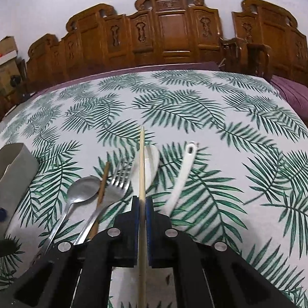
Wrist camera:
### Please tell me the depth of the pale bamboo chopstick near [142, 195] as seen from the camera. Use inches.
5.1 in

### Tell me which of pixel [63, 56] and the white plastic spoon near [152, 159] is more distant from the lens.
pixel [63, 56]

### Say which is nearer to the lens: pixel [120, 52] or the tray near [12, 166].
the tray near [12, 166]

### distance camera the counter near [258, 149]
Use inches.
8.1 in

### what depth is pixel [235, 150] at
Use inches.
8.3 in

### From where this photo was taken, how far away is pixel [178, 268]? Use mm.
54 mm

